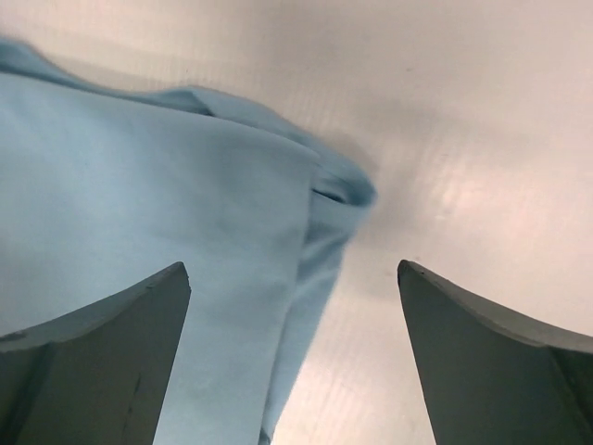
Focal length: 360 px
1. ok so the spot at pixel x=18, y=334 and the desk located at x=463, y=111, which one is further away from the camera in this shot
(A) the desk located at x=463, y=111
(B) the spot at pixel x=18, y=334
(A) the desk located at x=463, y=111
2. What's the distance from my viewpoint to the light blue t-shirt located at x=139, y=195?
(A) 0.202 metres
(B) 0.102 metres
(A) 0.202 metres
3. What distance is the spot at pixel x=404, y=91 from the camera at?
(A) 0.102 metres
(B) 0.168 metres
(B) 0.168 metres
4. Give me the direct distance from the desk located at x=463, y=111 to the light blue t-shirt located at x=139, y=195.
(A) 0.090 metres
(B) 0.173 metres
(B) 0.173 metres
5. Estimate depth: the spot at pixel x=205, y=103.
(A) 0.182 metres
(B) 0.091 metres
(A) 0.182 metres
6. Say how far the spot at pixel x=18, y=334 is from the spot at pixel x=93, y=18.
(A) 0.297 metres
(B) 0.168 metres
(B) 0.168 metres
